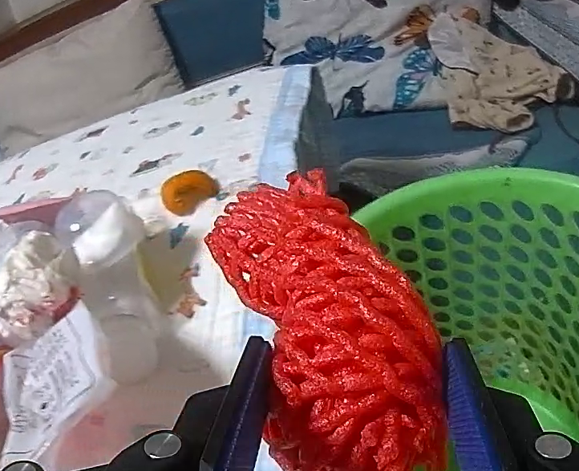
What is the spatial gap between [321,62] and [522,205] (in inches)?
36.66

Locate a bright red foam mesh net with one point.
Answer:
[345,351]

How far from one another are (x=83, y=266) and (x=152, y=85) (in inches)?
41.50

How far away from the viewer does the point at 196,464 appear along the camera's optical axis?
0.075 m

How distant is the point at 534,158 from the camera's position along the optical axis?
32.18 inches

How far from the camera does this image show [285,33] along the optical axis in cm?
119.0

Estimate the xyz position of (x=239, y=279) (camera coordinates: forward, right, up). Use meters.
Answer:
(0.144, -0.015, -0.013)

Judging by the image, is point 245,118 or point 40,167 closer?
point 245,118

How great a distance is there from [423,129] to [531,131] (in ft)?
0.755

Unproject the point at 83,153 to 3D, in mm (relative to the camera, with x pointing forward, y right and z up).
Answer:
(619, -280, 107)

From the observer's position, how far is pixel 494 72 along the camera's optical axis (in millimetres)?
952

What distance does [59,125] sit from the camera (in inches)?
49.46

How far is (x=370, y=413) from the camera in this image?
101 mm

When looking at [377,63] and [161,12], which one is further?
[161,12]

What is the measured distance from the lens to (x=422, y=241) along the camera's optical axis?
352 millimetres

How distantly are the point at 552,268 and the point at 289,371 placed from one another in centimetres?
31.0

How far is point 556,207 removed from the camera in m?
0.316

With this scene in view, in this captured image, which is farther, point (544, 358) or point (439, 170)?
point (439, 170)
